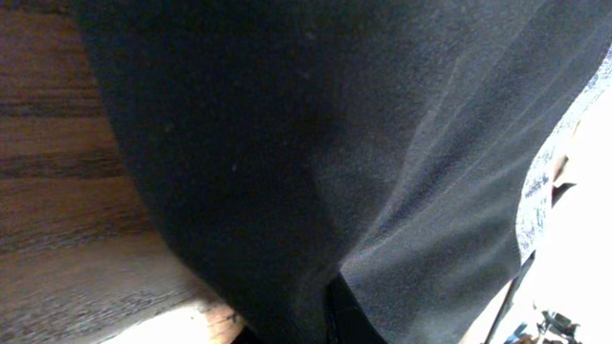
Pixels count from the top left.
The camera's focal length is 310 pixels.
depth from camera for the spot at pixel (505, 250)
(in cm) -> 17 cm
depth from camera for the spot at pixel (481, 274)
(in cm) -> 16 cm
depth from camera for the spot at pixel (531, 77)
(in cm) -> 12 cm
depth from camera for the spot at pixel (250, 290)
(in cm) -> 8 cm
